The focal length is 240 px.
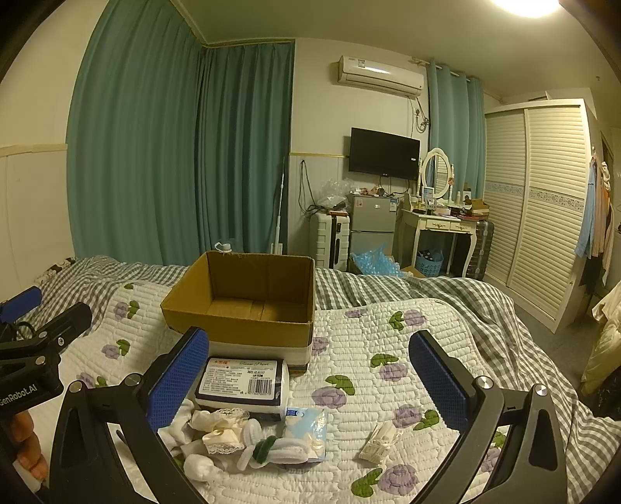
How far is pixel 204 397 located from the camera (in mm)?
241

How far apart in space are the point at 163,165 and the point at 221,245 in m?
0.751

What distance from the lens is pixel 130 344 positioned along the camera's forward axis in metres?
0.344

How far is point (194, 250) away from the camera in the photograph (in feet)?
6.852

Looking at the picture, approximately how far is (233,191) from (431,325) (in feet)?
6.956

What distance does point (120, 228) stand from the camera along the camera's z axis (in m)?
0.991

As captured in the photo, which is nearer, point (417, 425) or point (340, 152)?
point (417, 425)

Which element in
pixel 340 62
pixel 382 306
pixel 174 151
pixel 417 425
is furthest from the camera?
pixel 340 62

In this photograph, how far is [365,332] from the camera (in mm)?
415

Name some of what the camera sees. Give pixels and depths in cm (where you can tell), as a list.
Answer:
- wardrobe (543, 201)
- light blue packet (308, 424): 23.6 cm
- quilt (388, 349): 37.5 cm
- small fridge (372, 225): 189.2 cm
- dressing table (443, 228): 187.9 cm
- wrapped tissue pack (242, 382): 26.5 cm

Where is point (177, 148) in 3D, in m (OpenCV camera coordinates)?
(-1.060, -0.893, 1.549)

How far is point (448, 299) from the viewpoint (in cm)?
44.4

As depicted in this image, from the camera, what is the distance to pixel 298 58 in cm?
172.0

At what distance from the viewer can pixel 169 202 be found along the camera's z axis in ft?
5.096

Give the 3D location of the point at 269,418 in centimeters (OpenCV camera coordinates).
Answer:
(-5.0, 19.7, 24.9)

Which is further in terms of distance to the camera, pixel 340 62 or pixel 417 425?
pixel 340 62

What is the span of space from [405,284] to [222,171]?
6.555 feet

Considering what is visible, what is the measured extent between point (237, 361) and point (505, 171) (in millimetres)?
2820
